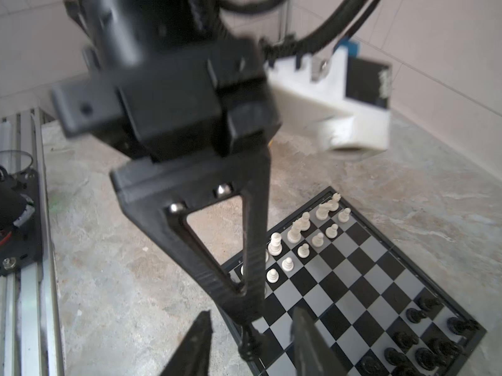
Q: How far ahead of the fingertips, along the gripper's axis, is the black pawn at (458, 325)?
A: around 9.9 cm
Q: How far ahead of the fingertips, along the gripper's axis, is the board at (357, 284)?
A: around 14.1 cm
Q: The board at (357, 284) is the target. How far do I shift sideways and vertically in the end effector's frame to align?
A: 14.3 cm right, 12.9 cm down
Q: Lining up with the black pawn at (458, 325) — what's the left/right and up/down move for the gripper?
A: 25.0 cm right, 14.8 cm down
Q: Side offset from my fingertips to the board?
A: 14.3 cm right
